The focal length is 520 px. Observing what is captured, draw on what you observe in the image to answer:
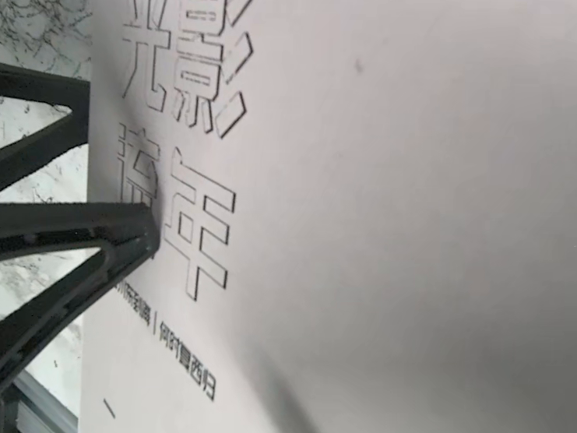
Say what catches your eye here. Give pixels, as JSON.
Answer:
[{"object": "cover", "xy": [457, 171]}]

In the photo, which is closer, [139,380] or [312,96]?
[312,96]

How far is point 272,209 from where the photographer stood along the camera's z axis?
0.107 metres

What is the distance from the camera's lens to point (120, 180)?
0.554ft

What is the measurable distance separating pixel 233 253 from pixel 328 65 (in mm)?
47

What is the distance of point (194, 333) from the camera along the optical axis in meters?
0.137

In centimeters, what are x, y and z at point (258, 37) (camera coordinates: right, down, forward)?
(-0.6, -3.4, 10.8)

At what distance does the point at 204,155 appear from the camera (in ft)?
0.421

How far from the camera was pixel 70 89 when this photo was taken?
0.651ft

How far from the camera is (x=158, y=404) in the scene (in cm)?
15.7

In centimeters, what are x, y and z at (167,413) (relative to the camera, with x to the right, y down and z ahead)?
(-3.5, 5.3, 15.2)

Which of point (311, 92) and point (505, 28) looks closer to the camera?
point (505, 28)

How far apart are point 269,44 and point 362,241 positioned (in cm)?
4.3

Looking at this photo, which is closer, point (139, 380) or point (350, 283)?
point (350, 283)

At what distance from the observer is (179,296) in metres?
0.143

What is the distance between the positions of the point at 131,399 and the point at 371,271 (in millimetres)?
120

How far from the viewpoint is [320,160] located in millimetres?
95

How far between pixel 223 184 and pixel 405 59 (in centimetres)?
5.6
